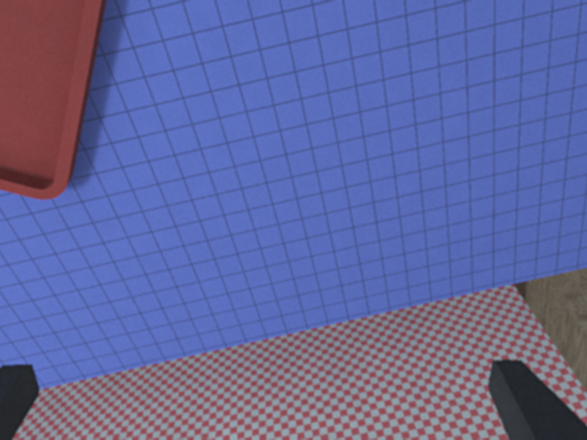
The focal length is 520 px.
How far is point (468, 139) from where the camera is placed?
1.177ft

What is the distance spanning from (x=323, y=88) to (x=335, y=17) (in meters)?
0.04

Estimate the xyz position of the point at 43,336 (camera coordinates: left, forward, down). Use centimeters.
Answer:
(20.2, 42.3, 9.4)

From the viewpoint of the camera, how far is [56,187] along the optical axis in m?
0.33

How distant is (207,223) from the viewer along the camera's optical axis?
378 mm

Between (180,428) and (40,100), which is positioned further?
(180,428)

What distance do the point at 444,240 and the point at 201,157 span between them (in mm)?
198

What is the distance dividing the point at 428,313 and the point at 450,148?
42.2cm

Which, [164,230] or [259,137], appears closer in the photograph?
[259,137]

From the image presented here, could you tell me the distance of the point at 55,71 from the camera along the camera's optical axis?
0.31m

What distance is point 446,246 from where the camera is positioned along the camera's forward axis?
0.41m

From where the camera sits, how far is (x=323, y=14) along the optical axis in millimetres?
305

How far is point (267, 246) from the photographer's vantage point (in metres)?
0.39

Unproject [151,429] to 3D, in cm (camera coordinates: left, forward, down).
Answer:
(18.4, 67.4, 27.1)

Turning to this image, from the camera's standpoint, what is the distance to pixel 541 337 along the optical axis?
0.66m

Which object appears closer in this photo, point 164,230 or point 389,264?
point 164,230

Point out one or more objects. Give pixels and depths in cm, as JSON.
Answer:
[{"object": "tray", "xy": [3, 89], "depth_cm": 31.1}]

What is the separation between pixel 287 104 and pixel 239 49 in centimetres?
4.6
